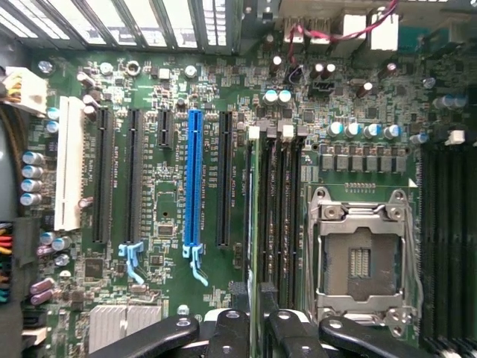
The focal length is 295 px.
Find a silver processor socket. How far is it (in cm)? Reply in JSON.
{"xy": [361, 257], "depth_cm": 20.3}
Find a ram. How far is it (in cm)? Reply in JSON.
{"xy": [254, 224], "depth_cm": 19.0}
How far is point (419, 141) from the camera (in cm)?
20.2
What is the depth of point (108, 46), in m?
0.198
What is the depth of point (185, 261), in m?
0.201
